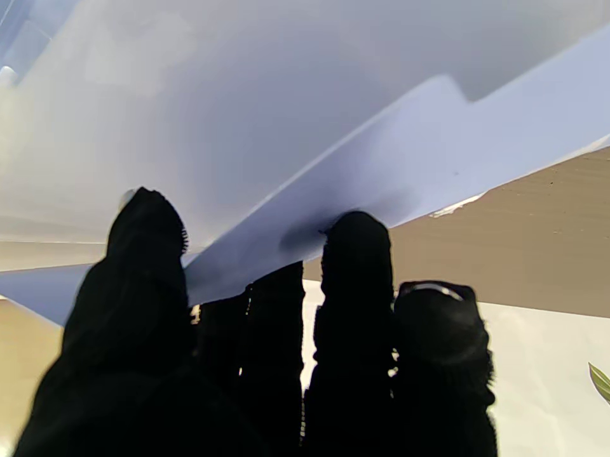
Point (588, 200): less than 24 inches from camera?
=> Yes
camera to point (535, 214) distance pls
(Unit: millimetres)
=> 332 millimetres
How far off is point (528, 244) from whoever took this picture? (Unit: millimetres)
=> 378 millimetres
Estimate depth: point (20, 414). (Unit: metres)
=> 0.405 metres
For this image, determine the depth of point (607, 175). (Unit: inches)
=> 11.0 inches
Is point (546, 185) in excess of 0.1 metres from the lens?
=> Yes
